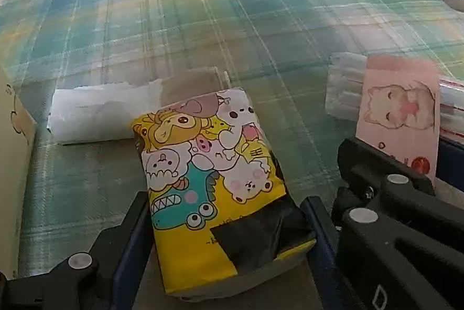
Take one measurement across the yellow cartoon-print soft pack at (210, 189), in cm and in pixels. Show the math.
Real size ~ 4.6 cm
Edge pixels: (149, 203), (279, 174)
Apparent size = sqrt((279 - 149)**2 + (203 - 174)**2) = 133 px
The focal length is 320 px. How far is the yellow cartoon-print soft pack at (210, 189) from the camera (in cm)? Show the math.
Distance from the camera = focal length * real size / apparent size = 320 * 4.6 / 133 = 11.1 cm
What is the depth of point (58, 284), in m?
0.063
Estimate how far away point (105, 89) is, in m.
0.158
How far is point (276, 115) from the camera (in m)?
0.163
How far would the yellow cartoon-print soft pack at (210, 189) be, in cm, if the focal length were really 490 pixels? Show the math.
Distance from the camera = focal length * real size / apparent size = 490 * 4.6 / 133 = 16.9 cm
